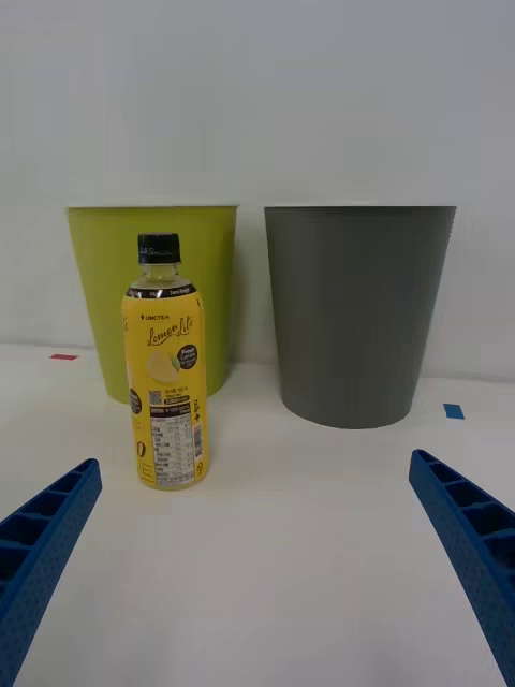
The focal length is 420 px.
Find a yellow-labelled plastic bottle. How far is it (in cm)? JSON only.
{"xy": [163, 323], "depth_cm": 30.5}
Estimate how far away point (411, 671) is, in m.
0.215
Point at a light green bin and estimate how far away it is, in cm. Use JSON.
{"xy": [106, 249], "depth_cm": 42.6}
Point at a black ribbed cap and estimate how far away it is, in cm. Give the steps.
Location: (149, 249)
Edge pixels: (138, 249), (179, 249)
Apparent size = 179 − 138 = 41 px
Real size ≈ 2.9 cm
Depth = focal length × real size / apparent size = 420 × 2.9 / 41 = 29.7 cm
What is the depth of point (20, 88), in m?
0.570
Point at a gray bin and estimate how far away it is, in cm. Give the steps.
Location: (353, 313)
Edge pixels: (275, 317), (430, 317)
Apparent size = 430 − 275 = 155 px
Real size ≈ 16.3 cm
Depth = focal length × real size / apparent size = 420 × 16.3 / 155 = 44.2 cm
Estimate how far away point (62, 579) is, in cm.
26.9
